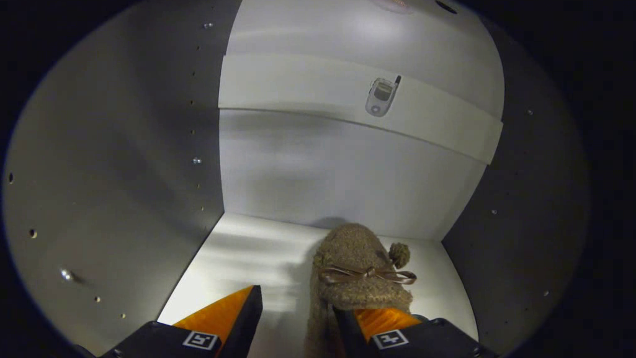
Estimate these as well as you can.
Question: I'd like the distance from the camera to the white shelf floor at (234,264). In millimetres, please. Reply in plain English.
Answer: Along the camera's viewing axis, the white shelf floor at (234,264) is 180 millimetres out.

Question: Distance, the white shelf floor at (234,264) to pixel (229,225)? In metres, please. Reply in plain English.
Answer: Measured point to point, the white shelf floor at (234,264) and pixel (229,225) are 0.069 metres apart.

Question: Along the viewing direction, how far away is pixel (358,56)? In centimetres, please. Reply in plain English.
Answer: The distance from the camera to pixel (358,56) is 16.6 centimetres.

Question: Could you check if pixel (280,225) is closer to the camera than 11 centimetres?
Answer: no

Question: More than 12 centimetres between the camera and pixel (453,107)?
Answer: yes

